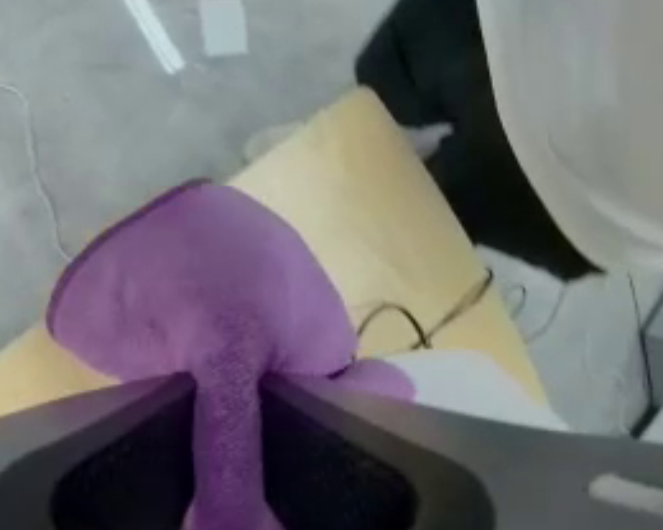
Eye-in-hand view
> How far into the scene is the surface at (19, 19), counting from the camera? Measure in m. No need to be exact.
Seen from the camera, the surface at (19, 19) lies at a depth of 0.72m.
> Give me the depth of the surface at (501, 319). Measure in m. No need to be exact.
From the lens, the surface at (501, 319) is about 0.48m away.
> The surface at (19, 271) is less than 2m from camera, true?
yes
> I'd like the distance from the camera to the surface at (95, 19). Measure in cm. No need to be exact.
The camera is separated from the surface at (95, 19) by 81cm.
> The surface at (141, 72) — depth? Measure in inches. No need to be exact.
The range from the camera to the surface at (141, 72) is 35in.
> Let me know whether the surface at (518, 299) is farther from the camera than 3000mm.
no
